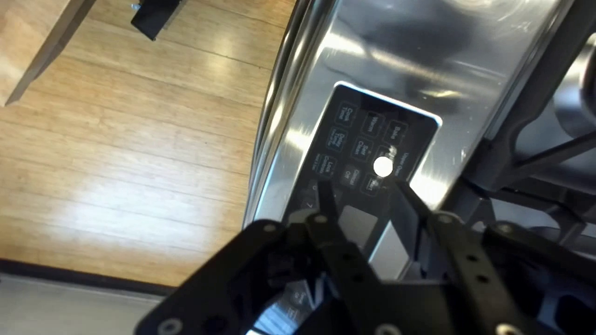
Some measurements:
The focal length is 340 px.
what is distance of the spot at pixel (104, 247) to the camera
Answer:
about 1.45 meters
Report the depth value at the spot at pixel (88, 282).
Answer:
about 1.49 meters
Checking: how far is the spot at pixel (88, 282) from the spot at pixel (239, 55)?
Answer:
about 1.19 meters
The spot at pixel (465, 146) — depth?
Answer:
about 0.26 meters
